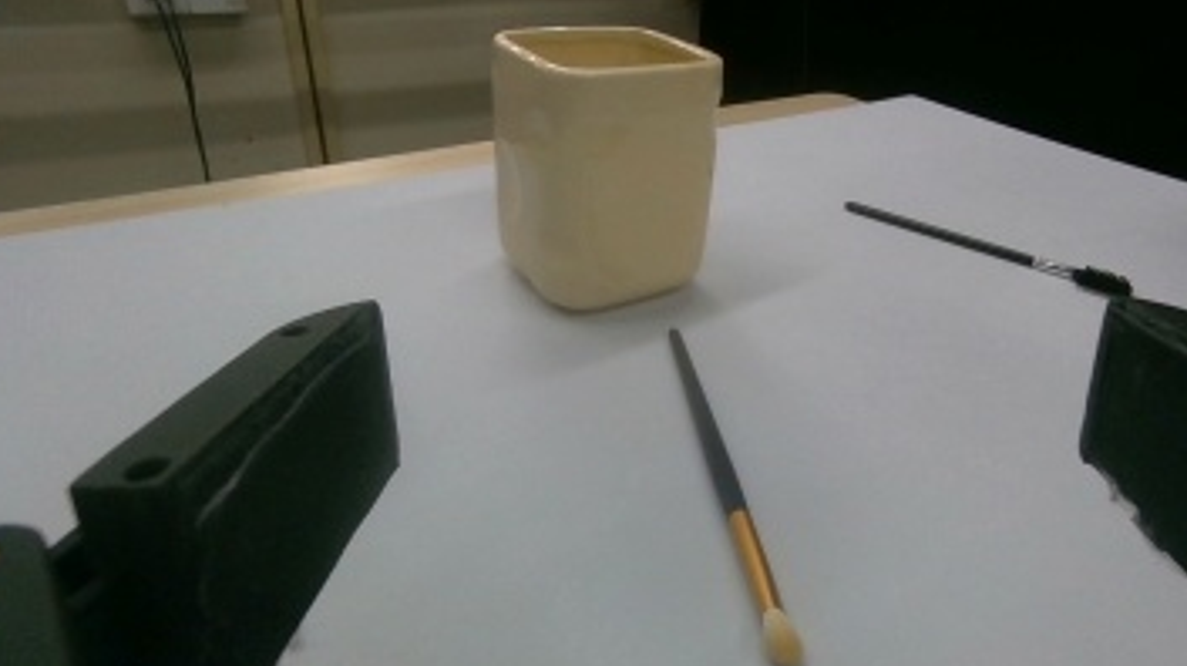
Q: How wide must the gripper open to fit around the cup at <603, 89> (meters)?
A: 0.10m
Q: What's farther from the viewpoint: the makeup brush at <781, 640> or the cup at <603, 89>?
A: the cup
